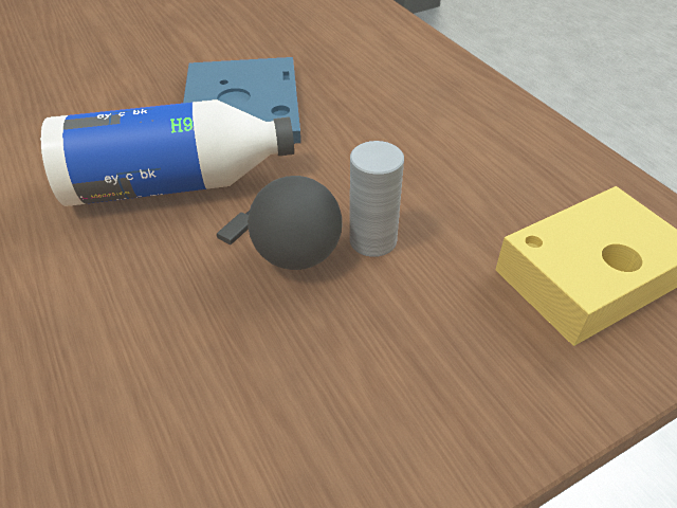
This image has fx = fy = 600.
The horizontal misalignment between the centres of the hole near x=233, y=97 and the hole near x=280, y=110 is 5.1cm.
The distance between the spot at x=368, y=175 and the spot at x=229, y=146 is 12.4cm.
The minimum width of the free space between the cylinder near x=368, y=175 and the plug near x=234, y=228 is 7.4cm.
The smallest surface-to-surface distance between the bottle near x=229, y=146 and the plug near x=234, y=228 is 2.6cm.
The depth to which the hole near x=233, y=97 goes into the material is 0.4cm.
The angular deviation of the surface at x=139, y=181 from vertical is 3 degrees.
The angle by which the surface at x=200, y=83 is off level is 0 degrees.
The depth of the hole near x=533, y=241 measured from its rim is 0.7cm.
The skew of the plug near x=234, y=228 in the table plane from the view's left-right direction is 57 degrees.
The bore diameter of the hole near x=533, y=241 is 1.2cm.
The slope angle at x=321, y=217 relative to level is 51 degrees.
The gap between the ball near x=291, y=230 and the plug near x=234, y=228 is 2.3cm.
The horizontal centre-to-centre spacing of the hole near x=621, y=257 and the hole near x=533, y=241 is 5.6cm.
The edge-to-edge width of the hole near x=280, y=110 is 1.7cm.
